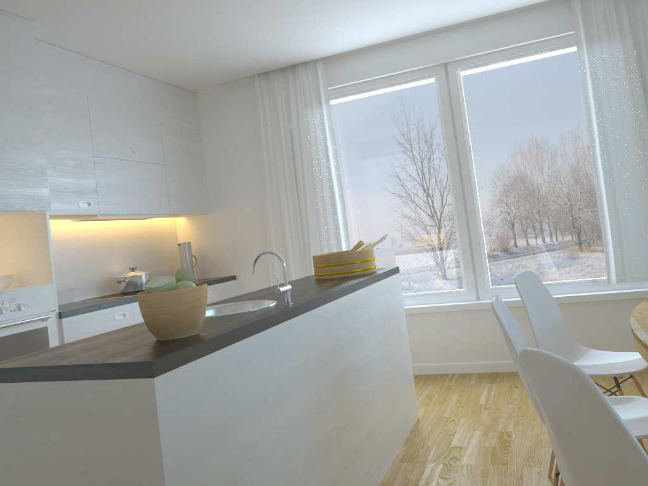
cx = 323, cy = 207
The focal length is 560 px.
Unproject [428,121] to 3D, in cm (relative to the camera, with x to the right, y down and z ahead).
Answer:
(86, -71, 460)

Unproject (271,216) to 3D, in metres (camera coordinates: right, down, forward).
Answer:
(-0.46, 0.08, 4.95)

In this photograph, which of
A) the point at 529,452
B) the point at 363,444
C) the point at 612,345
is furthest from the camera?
the point at 612,345

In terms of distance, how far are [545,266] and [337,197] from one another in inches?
67.7

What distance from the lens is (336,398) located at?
230 cm

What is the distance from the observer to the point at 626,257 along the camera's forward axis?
153 inches

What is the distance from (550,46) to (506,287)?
187 cm

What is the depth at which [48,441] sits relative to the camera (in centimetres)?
143

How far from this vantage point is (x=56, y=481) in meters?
1.41

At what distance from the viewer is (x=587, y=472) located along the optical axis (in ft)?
3.63

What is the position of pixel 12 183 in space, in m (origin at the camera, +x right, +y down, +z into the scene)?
(-1.72, -0.14, 3.10)

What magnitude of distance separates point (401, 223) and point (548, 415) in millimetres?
3504

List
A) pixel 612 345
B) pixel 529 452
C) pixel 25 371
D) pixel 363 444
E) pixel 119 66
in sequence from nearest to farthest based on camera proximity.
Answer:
pixel 25 371 → pixel 363 444 → pixel 529 452 → pixel 612 345 → pixel 119 66

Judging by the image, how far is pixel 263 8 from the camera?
11.9ft

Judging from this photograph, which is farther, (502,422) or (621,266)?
(621,266)

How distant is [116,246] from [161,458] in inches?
141

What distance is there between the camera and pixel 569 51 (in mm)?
4216

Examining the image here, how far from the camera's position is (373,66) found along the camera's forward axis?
4681mm

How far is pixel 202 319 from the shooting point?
5.46ft

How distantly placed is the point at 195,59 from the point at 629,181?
131 inches

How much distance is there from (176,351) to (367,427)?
150 centimetres

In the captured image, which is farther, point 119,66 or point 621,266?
point 119,66

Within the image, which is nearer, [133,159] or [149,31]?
[149,31]
